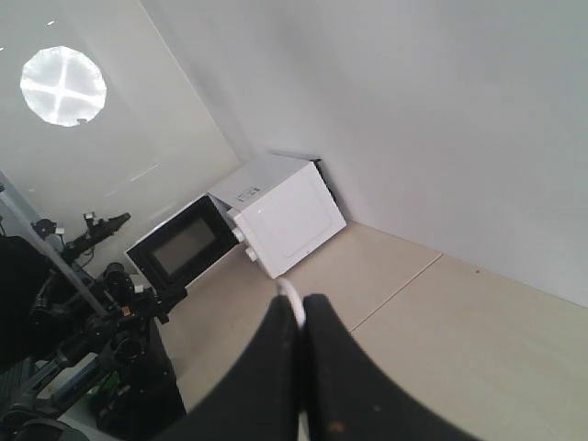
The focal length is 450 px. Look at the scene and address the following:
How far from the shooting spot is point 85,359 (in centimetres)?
136.7

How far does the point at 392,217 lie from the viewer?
120.4 centimetres

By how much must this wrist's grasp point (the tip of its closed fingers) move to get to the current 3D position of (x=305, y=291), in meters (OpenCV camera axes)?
(0.035, 0.215, 1.145)

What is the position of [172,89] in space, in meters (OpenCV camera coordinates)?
(-0.524, -0.495, 1.984)

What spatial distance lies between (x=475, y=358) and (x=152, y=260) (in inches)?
44.71

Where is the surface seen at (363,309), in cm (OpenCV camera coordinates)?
(16.9, 25.4, 108.3)

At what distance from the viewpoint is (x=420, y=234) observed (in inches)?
44.86

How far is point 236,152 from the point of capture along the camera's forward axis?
210.7cm

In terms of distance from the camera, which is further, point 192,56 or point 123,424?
point 192,56

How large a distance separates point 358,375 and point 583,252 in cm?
77.7

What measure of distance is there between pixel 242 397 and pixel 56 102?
2.03 metres

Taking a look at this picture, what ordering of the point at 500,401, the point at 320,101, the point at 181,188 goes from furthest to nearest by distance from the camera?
the point at 181,188 → the point at 320,101 → the point at 500,401

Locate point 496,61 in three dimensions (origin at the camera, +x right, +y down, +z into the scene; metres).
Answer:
(0.281, -0.196, 0.630)

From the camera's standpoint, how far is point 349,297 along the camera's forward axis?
1.15 meters

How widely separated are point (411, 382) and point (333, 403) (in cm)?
85.3

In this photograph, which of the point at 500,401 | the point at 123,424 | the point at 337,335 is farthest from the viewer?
the point at 123,424

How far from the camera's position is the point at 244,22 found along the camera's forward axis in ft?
4.00

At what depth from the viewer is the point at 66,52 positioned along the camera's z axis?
5.914 ft

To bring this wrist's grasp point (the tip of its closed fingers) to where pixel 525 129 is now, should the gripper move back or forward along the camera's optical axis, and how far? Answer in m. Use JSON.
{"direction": "forward", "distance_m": 0.539}

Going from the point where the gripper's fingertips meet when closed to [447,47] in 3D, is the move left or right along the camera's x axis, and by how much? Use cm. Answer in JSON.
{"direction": "right", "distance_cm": 23.3}

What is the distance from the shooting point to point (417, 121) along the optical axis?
2.828ft

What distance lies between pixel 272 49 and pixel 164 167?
103.2 centimetres

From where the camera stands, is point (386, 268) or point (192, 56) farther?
point (192, 56)

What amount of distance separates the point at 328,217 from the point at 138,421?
0.83 m

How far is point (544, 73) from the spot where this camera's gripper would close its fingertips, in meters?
0.59

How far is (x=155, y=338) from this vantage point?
148.3 cm
